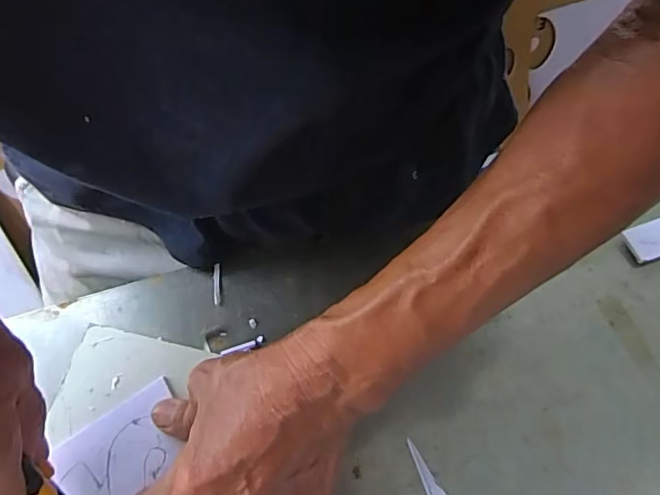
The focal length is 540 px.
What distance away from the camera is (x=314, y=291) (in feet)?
1.248

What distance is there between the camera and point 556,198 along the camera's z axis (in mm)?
232

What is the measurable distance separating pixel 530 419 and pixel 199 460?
0.702 ft

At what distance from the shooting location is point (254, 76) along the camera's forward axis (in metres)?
0.220

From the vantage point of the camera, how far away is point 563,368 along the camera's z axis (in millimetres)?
363

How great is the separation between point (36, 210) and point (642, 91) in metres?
0.427

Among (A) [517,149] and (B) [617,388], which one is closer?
(A) [517,149]

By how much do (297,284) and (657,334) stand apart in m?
0.258

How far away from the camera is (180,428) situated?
0.318 metres

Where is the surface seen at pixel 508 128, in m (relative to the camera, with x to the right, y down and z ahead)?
(0.127, -0.084, 0.386)

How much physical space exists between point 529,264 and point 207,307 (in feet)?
0.729

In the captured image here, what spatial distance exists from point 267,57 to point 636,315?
1.060ft

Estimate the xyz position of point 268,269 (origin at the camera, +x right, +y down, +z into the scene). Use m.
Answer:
(-0.044, 0.016, 0.389)

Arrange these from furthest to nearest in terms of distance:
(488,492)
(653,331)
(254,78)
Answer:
(653,331)
(488,492)
(254,78)

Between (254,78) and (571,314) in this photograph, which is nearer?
(254,78)

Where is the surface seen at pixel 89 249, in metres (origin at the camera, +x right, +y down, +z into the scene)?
(-0.196, 0.002, 0.444)

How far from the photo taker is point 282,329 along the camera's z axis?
0.368 meters

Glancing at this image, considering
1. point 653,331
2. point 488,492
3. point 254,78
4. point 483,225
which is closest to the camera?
point 254,78

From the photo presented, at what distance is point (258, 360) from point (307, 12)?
0.163 metres

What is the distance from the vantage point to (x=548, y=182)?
0.233 m

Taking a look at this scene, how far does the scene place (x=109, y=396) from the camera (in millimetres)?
338

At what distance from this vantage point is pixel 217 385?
0.910ft

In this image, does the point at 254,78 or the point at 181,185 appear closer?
the point at 254,78
